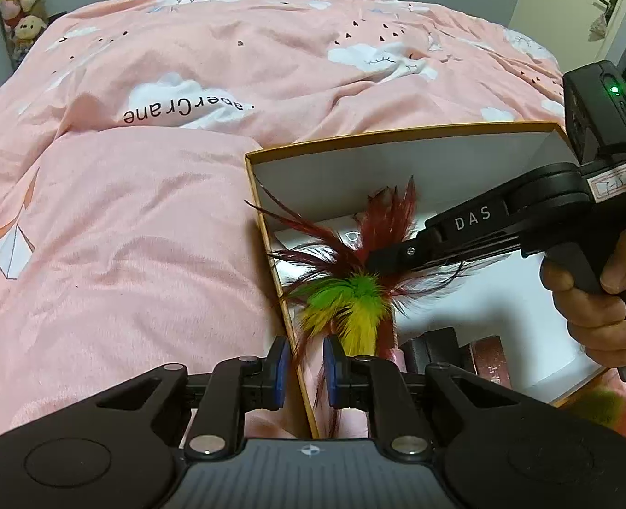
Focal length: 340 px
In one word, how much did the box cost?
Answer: Unknown
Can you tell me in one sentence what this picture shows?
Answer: A bunch of red, green and yellow feathers sits in an open box on pink printed bedding, with a black gripper in front and a hand holding another black device over the box.
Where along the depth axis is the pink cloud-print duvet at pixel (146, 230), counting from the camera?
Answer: 22.2 cm.
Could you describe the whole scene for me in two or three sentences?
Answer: An open box with a gold-coloured rim and a pale interior rests on pink bedding printed with white clouds, and it holds colourful feathers and a couple of small dark blocks. A hand on the right holds a black device marked "DAS" that reaches to the feathers, while a black gripper with blue-tipped fingers fills the bottom of the view. Some plush toys are visible in the top left corner, and part of a pale door is at the top right.
